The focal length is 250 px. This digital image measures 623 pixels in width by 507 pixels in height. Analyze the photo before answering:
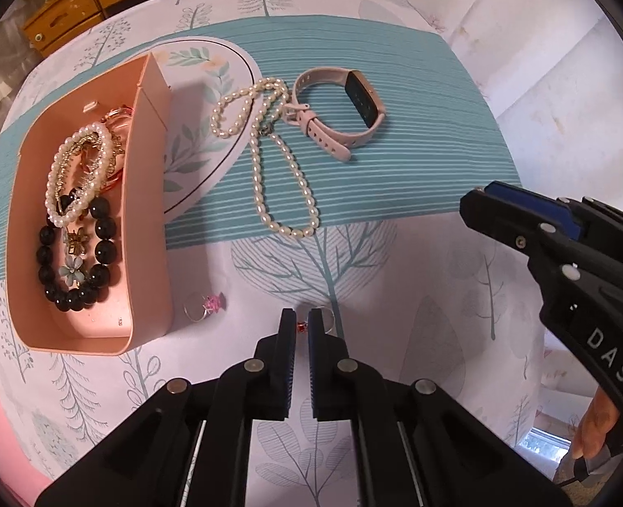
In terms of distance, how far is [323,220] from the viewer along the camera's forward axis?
0.456ft

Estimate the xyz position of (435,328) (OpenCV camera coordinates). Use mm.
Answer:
(77, 47, 139)

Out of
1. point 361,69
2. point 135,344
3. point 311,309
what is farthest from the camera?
point 361,69

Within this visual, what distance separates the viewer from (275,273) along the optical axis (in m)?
0.132

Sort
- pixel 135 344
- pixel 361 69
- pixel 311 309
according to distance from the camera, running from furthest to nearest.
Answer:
pixel 361 69 > pixel 311 309 > pixel 135 344

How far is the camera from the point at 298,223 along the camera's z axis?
137mm

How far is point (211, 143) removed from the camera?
13.8cm

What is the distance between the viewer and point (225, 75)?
0.145 metres

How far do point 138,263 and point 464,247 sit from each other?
188mm

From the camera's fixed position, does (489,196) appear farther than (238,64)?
No

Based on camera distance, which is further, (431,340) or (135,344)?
(431,340)

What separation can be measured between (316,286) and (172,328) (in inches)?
3.33

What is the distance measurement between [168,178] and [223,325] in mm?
94

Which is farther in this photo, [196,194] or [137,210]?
[196,194]

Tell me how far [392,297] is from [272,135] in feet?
0.391

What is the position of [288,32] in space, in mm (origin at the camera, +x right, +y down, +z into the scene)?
(-19, -192, 158)

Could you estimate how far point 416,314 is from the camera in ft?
0.456

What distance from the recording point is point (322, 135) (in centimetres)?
13.0

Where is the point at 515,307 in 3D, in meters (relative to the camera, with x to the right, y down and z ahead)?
(0.163, 0.043, 0.150)

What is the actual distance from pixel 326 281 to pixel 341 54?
17.9cm

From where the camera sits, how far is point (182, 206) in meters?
0.131

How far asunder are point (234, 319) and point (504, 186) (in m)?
0.160

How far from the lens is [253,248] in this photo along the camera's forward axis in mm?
133
